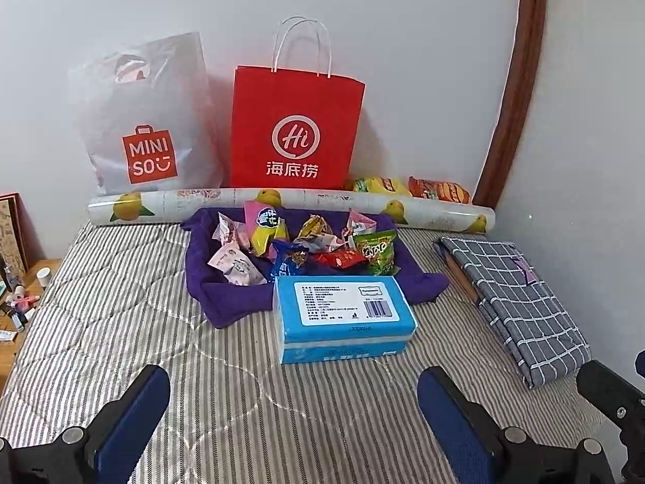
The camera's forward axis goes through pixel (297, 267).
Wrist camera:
Prompt: Could you estimate the x, y, z coordinates of the blue tissue pack relative to the camera? I'd like them in mm, and the axes are x right, y down, z forward.
Response: 34, 38, 330

